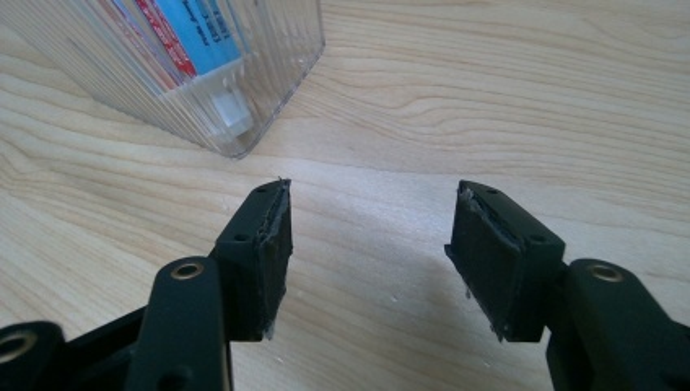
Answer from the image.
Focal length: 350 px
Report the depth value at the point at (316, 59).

17.3 centimetres

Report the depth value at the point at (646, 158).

13.2 centimetres

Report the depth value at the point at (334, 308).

12.1 centimetres

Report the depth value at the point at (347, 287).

12.4 centimetres

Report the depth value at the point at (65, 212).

15.1 centimetres

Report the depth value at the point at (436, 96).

15.6 centimetres

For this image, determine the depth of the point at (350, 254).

12.9 centimetres

